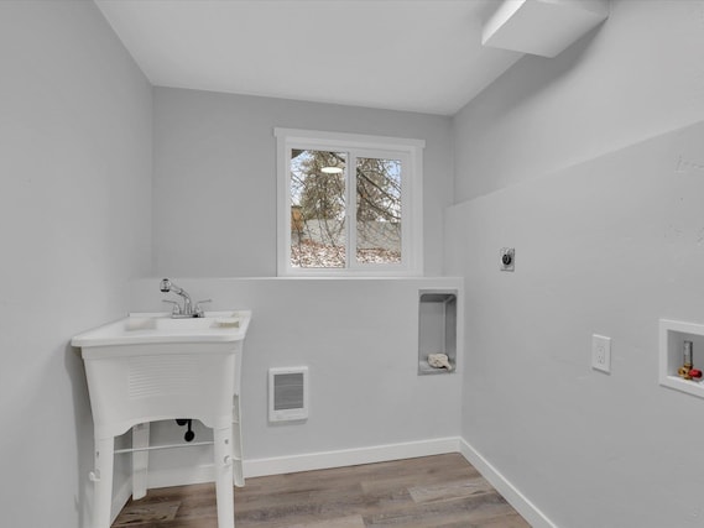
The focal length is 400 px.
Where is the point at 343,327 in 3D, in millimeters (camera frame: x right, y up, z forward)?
(-50, -391, 2492)

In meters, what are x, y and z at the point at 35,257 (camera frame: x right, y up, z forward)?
(-1.02, 0.02, 1.34)

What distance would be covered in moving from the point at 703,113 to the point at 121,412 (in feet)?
7.38

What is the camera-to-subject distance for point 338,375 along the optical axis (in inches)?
97.9

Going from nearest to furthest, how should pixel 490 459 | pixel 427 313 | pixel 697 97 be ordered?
pixel 697 97 → pixel 490 459 → pixel 427 313

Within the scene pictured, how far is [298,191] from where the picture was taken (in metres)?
2.80

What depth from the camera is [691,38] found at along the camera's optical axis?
3.95 feet

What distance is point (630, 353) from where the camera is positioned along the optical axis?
4.55 ft

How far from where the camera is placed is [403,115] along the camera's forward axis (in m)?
2.83

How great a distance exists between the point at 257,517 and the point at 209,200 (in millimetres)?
1799

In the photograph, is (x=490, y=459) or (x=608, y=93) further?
(x=490, y=459)

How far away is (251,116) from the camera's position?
8.59 feet

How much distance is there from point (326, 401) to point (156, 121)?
200 cm

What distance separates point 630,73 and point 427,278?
148 cm

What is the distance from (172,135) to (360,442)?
223 centimetres

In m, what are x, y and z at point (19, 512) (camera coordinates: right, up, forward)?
(-1.00, -0.75, 1.26)

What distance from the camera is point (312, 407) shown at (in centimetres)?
245

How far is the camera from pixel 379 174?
9.56 ft

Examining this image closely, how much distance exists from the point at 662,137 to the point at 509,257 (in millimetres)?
949

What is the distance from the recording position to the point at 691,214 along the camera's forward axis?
1.17m

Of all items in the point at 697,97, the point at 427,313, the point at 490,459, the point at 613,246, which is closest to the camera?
the point at 697,97
